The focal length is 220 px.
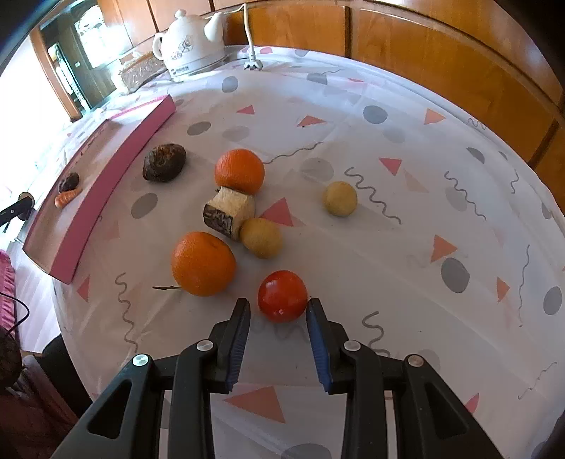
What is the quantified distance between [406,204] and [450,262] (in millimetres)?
62

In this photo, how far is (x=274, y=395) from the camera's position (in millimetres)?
105

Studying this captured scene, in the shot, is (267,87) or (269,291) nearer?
(269,291)

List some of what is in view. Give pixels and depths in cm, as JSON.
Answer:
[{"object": "cut stub", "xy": [230, 213], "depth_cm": 13.1}, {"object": "glossy red tomato", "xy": [281, 296], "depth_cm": 11.5}]

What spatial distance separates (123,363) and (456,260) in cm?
27.0

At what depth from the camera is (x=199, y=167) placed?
19.1 cm

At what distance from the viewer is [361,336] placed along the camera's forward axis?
4.69 inches

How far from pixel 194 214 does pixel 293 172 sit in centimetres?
9.2

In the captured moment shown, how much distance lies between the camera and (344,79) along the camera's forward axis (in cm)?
21.0

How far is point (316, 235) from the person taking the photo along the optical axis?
15.2cm

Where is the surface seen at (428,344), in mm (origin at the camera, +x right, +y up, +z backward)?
(102, -66, -109)

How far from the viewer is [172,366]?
6.8 centimetres

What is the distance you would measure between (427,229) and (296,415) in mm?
165

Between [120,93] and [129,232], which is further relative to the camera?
[120,93]

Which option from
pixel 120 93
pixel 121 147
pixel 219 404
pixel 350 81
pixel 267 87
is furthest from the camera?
pixel 120 93

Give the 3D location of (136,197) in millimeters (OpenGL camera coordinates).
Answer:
(-144, 51, -184)

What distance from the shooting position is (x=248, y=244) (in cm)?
13.5

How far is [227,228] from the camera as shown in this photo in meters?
0.134
